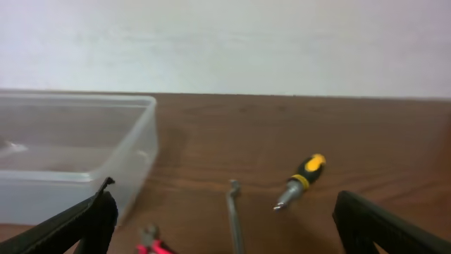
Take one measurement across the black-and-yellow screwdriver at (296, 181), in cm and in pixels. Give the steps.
Physical size ≈ 2.6 cm
Opposite edges: (292, 176), (305, 190)
Apparent size = √((305 − 292)² + (190 − 176)²) = 19 px
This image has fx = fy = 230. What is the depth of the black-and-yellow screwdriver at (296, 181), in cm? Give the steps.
Distance = focal length × physical size ÷ apparent size = 230 × 2.6 ÷ 19 = 31.5 cm
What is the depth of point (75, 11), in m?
0.528
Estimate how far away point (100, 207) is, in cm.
8.4
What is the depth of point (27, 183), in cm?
22.1
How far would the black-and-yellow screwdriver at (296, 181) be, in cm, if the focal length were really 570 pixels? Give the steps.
Distance = focal length × physical size ÷ apparent size = 570 × 2.6 ÷ 19 = 78.0 cm
